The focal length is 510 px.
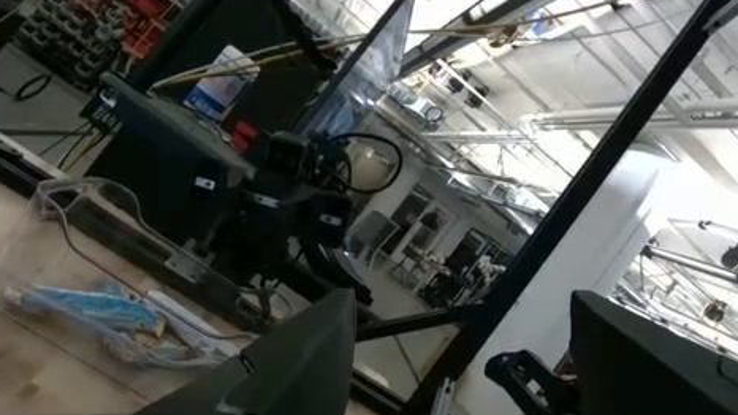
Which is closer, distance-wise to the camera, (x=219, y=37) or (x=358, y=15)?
(x=219, y=37)

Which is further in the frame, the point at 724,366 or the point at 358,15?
the point at 358,15

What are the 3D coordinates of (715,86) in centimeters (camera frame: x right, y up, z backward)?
(109.3, 38.4, -152.6)

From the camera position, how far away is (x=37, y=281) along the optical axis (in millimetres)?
431

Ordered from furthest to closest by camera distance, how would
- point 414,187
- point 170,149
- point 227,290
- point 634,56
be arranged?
point 414,187 > point 634,56 > point 170,149 > point 227,290

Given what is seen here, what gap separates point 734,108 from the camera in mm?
1470

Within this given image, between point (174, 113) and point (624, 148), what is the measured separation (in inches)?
23.49

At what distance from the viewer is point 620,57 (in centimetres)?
172.3

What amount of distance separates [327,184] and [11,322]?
0.345m

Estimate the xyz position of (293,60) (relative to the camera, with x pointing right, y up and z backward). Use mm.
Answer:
(-124, 246, -885)

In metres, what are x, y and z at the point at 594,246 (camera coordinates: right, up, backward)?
(1.118, -0.192, -2.441)

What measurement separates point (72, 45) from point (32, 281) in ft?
7.168

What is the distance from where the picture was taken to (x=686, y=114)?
1603 millimetres

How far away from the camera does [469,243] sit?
3.113 metres

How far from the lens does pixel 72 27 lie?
2248 millimetres

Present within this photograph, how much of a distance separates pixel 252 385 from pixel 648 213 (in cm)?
256.1

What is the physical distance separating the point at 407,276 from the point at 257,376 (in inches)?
122.49

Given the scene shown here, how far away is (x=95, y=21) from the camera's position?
87.91 inches

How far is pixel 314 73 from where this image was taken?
918 mm

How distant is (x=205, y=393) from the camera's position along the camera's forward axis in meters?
0.065

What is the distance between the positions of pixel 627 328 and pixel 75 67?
2.579 m

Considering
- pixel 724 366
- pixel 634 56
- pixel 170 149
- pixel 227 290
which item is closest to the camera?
pixel 724 366

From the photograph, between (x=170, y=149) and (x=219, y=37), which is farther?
(x=219, y=37)
